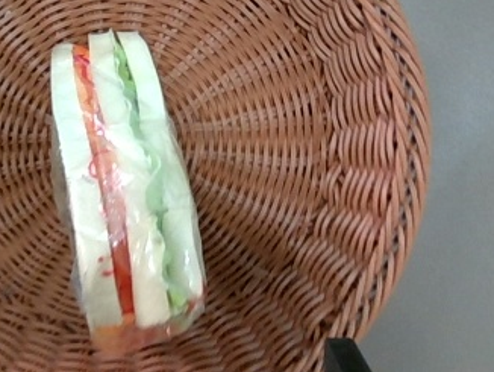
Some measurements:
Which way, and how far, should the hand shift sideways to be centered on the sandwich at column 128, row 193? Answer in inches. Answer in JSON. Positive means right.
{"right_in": -0.5}

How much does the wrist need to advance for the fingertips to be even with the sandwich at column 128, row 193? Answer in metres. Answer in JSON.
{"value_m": 0.074}

